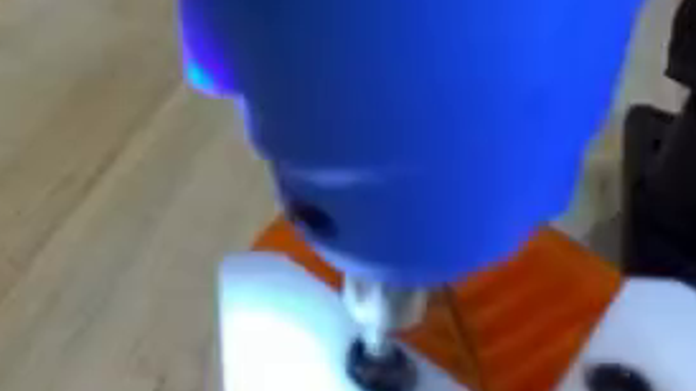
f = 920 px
<question>which one closer to camera, the point at (181, 140) or the point at (466, 13)?</question>
<answer>The point at (466, 13) is closer to the camera.</answer>
<question>Where along the depth axis is the point at (3, 275), counting from the camera? (Unit: millimetres)</question>
<answer>About 372mm.</answer>
<question>Work out how far the point at (425, 130) is from the camera's viewpoint. (Unit: millimetres)</question>
<answer>Roughly 89mm from the viewpoint.</answer>
<question>nearer the camera? the point at (59, 295) or the point at (354, 31)</question>
<answer>Going with the point at (354, 31).</answer>
<question>Check whether the distance from the camera to the point at (201, 293) exceeds 600mm.</question>
<answer>no</answer>
